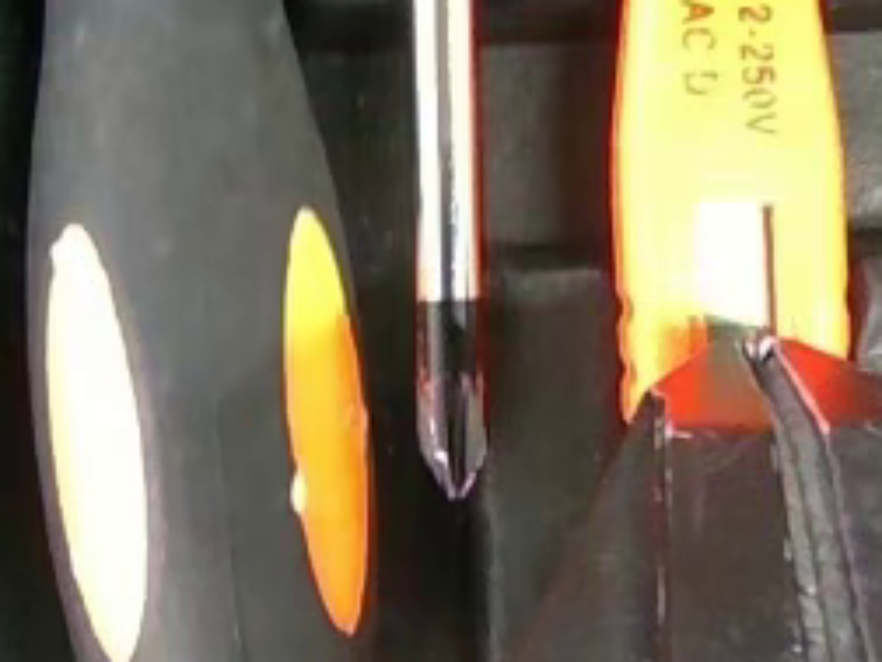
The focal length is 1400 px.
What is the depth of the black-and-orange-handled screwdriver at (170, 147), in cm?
9.4
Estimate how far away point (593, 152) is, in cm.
11.3
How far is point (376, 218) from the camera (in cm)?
10.9
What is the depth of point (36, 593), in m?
0.104
